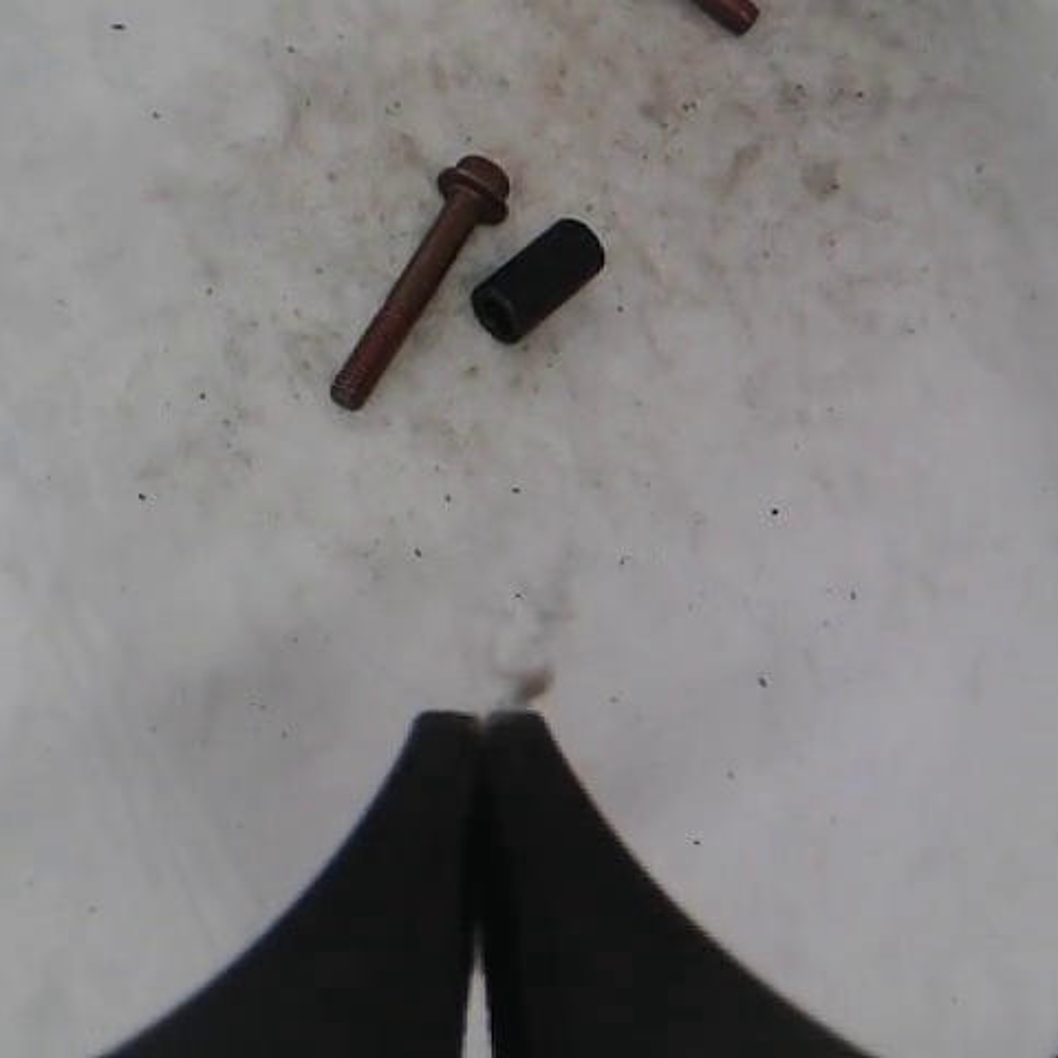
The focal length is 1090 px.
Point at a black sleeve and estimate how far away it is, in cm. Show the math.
Pixel: (538, 278)
Edges: (484, 324), (595, 234)
Span in the image = sqrt((595 - 484)^2 + (324 - 234)^2) = 143 px
True span ≈ 3.8 cm
Depth = focal length * true span / span in the image = 1090 * 3.8 / 143 = 29.0 cm
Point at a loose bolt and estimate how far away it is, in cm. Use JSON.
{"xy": [415, 274], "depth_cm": 27.5}
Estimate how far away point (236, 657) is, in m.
0.25
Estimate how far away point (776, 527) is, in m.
0.30
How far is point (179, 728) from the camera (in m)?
0.24
